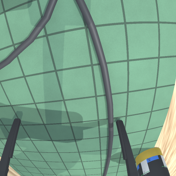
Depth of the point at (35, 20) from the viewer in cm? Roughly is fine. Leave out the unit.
8
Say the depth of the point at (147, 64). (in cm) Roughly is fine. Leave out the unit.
11
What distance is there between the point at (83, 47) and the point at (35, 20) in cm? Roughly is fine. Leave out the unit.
4
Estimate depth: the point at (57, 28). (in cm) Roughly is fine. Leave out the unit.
9
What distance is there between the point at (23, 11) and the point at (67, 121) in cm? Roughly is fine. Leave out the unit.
11
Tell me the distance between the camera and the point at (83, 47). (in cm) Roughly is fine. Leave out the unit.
10
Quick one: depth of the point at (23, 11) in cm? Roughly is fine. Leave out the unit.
8
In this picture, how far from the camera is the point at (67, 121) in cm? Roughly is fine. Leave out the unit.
13
